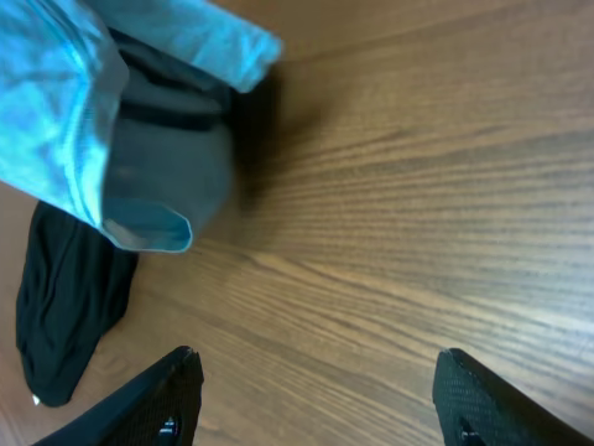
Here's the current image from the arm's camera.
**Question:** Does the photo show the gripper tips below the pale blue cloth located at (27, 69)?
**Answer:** yes

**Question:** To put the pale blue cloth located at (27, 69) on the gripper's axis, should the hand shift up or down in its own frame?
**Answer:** up

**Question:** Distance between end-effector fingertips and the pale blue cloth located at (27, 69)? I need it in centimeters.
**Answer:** roughly 24.1 cm

